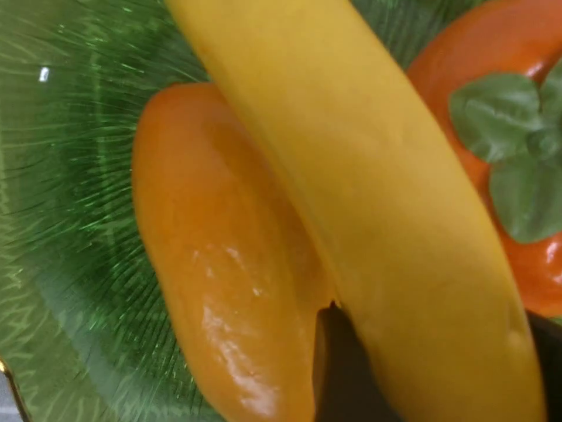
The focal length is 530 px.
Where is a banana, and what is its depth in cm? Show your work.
Pixel: (355, 175)
Edge pixels: (311, 236), (455, 156)
Size in pixels = sqrt((455 - 311)**2 + (236 - 156)**2) = 165 px
Physical size ~ 2.8 cm
Depth = focal length * physical size / size in pixels = 530 * 2.8 / 165 = 9.0 cm
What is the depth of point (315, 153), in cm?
9.0
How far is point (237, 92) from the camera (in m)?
0.096
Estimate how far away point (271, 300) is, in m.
0.143
